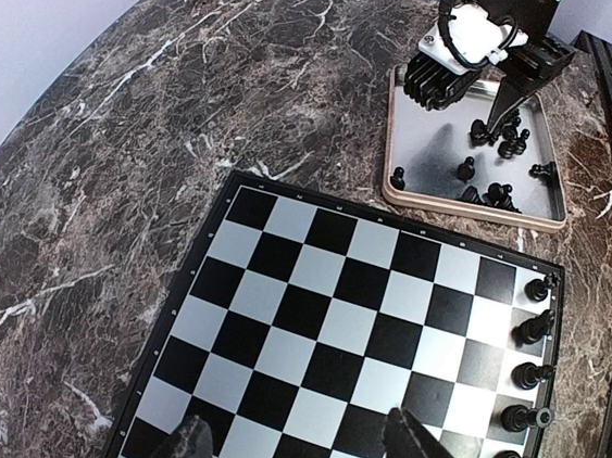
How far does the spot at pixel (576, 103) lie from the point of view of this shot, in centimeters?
35.3

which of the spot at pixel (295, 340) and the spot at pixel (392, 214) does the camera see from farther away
spot at pixel (392, 214)

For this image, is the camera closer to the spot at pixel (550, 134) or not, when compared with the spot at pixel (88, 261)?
Nope.

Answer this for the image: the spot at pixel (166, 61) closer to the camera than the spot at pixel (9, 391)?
Nope.

